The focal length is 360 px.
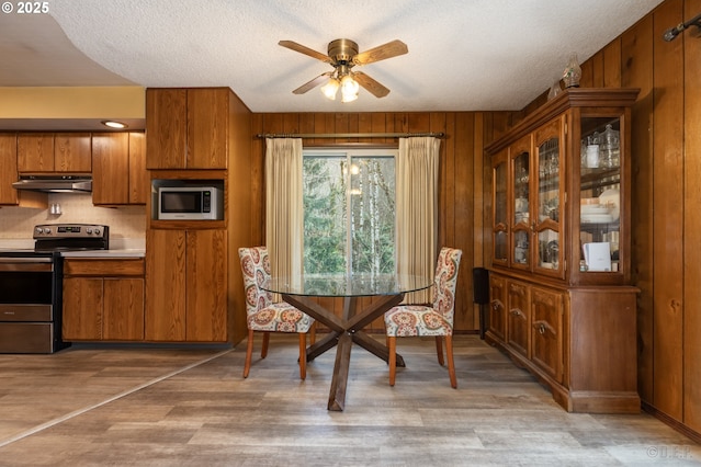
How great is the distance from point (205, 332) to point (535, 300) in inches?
111

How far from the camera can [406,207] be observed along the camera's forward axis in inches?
150

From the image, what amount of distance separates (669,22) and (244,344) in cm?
399

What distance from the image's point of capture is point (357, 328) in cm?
271

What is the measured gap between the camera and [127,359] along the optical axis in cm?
316

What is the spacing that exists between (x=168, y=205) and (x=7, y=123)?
1.82 meters

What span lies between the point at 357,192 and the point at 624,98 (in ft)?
8.12

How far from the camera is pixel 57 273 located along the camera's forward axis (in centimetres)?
329

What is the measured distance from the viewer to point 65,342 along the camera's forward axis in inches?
134

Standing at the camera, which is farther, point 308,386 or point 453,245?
point 453,245

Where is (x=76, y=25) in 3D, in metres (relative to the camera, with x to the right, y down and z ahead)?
(-1.79, -1.36, 2.34)

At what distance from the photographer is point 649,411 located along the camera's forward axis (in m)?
2.17

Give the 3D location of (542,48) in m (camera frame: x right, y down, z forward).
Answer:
(1.39, -1.33, 2.59)

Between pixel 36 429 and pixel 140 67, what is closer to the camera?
pixel 36 429

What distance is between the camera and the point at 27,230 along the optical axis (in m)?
3.96

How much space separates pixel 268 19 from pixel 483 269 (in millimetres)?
2922

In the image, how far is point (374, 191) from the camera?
13.2ft

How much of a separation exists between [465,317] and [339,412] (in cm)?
219

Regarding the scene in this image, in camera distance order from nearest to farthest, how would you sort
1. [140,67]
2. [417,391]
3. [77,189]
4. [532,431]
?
[532,431] → [417,391] → [140,67] → [77,189]

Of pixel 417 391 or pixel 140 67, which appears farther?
pixel 140 67

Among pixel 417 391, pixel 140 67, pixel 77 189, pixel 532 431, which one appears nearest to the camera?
pixel 532 431

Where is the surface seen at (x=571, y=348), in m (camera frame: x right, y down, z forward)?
(1.35, 0.70, 2.21)

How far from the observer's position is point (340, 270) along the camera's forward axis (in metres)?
4.03
